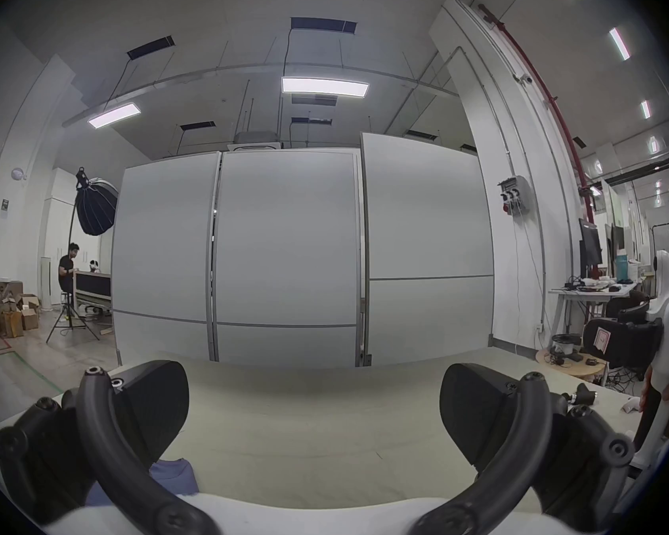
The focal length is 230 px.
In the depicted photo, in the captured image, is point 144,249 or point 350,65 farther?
point 350,65

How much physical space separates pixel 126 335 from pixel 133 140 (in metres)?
8.226

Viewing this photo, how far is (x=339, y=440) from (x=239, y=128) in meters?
7.706

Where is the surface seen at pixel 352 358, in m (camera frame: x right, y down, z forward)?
(0.132, 0.621, 1.461)

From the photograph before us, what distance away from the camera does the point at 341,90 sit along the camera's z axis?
255.8 cm

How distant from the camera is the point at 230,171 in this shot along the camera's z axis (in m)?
1.382

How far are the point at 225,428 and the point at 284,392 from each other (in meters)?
0.308

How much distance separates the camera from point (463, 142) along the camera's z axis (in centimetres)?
643.7

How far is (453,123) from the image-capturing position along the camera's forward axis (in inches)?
212.68

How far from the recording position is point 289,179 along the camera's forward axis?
56.82 inches

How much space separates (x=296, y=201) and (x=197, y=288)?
2.920 feet

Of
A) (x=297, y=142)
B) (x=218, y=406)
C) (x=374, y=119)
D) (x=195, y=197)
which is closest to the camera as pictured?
(x=218, y=406)

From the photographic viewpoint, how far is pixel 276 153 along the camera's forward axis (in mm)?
1435

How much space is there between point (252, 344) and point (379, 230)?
1.144 metres

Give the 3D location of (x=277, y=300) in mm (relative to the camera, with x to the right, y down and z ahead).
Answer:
(-363, 215, 1405)

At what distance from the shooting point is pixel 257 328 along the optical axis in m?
1.379

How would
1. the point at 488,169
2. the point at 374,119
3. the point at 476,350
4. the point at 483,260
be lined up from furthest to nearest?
the point at 374,119 → the point at 488,169 → the point at 483,260 → the point at 476,350

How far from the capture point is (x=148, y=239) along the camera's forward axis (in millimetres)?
1265

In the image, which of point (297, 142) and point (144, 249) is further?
point (297, 142)

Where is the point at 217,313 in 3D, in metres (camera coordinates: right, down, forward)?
(-0.767, 0.313, 1.342)

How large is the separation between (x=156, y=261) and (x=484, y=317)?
8.574ft

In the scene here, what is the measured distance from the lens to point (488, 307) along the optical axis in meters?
1.636

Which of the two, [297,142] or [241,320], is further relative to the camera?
[297,142]
